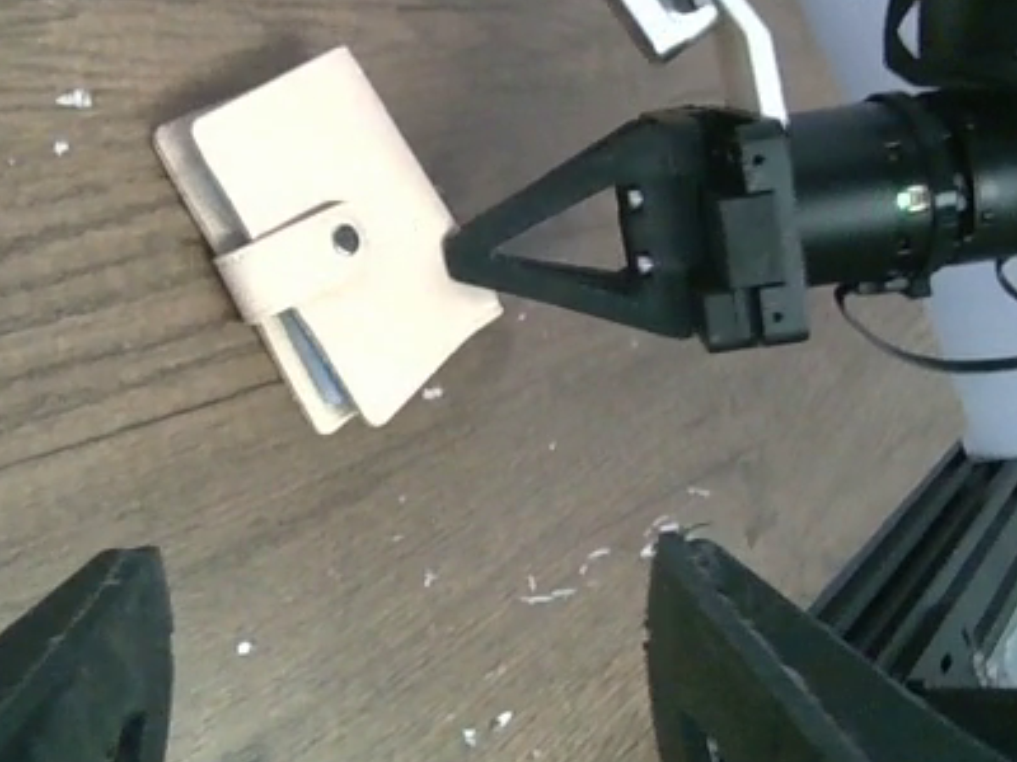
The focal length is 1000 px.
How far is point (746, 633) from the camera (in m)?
0.071
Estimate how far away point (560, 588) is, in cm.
34.9
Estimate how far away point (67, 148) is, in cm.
27.3
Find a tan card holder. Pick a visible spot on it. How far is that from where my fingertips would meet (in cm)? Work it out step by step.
Where the fingertips would meet: pixel (410, 602), depth ≈ 9.5 cm
Tan card holder: pixel (324, 219), depth ≈ 29.7 cm
Forward = object depth - fingertip depth = 29.7 - 9.5 = 20.2 cm
Right of the fingertips ≈ -2.4 cm
Down from the fingertips ≈ -4.1 cm
Distance = sqrt(forward^2 + right^2 + down^2) = sqrt(20.2^2 + (-2.4)^2 + (-4.1)^2) = 20.8 cm
